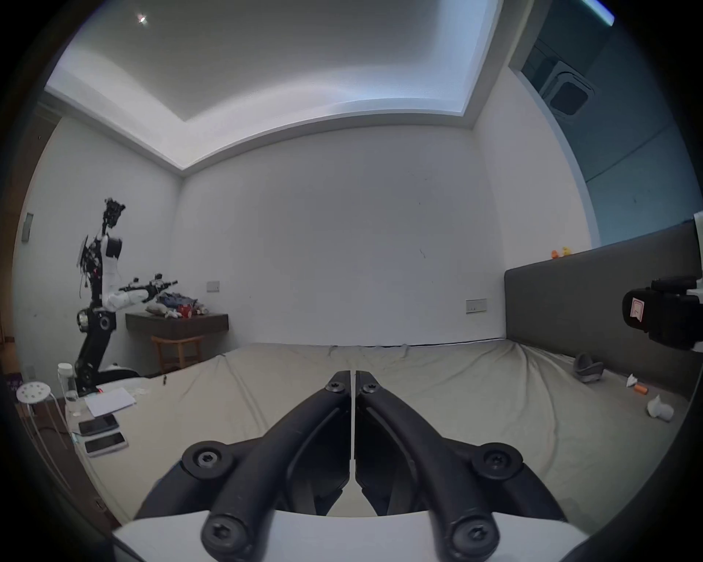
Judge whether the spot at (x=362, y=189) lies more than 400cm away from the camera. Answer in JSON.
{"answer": false}
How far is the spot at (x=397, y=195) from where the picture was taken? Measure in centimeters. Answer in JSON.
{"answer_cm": 147}
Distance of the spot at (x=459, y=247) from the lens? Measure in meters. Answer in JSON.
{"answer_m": 1.38}
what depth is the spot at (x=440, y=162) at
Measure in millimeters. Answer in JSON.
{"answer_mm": 1428}
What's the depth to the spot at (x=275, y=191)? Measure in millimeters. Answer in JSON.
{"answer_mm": 1624}
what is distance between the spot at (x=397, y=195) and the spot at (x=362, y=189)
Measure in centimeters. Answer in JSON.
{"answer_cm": 27}
